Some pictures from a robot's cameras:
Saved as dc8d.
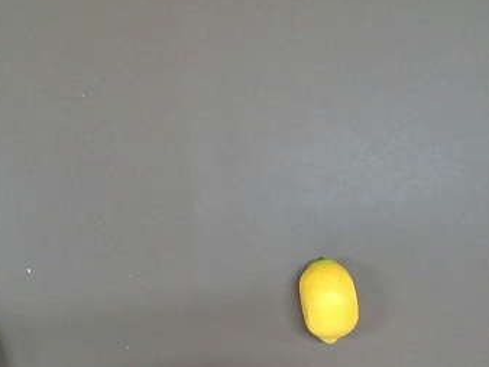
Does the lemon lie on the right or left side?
right
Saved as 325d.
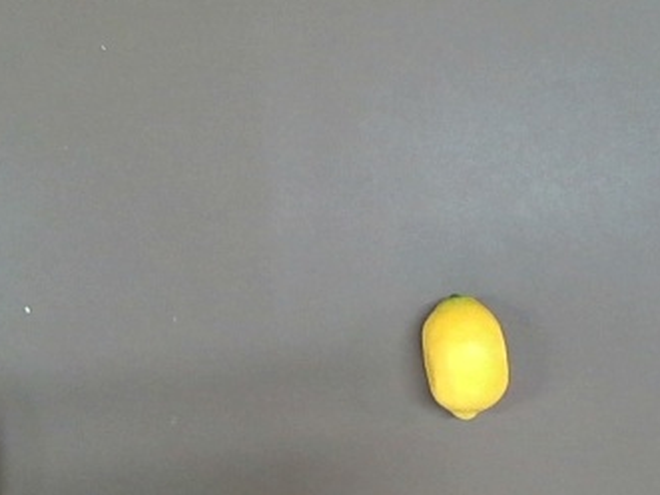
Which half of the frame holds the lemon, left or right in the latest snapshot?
right
